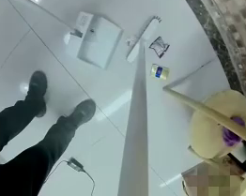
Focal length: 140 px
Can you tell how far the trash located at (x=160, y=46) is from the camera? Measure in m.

0.794

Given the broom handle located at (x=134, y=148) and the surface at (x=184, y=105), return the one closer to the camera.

broom handle located at (x=134, y=148)

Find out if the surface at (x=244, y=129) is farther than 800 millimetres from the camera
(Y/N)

N

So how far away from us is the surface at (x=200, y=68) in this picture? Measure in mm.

817

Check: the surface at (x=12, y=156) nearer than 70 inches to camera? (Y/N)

Y

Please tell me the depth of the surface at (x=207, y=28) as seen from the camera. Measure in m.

0.738

